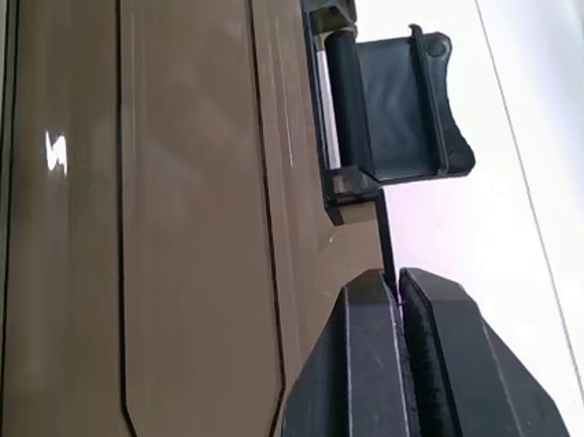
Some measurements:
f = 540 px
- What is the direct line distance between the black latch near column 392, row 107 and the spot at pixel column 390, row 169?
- 13 millimetres
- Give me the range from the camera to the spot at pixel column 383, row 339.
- 71 millimetres
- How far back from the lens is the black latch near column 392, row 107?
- 109 millimetres
